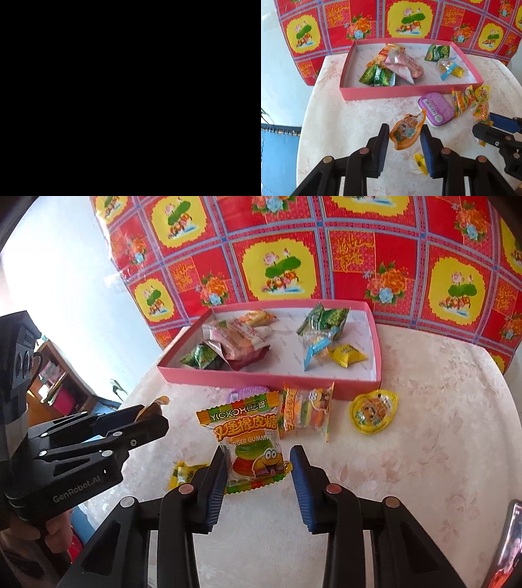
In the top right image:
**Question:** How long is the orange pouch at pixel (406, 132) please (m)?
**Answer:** 0.045

